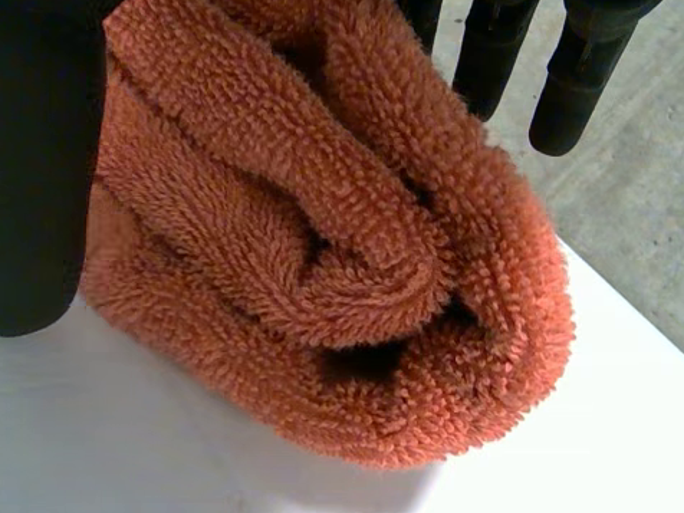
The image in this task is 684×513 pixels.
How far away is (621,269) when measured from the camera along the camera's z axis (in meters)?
0.566

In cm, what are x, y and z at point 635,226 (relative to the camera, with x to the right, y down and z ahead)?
(28.1, -2.9, 55.8)

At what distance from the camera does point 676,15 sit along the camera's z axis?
0.535 meters

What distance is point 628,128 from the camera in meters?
0.561

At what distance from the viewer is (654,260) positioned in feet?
1.802

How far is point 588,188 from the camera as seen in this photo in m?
0.584

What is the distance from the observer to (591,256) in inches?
22.94

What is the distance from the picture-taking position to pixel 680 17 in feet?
1.751

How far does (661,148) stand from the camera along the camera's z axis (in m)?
0.546

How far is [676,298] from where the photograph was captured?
0.538 meters
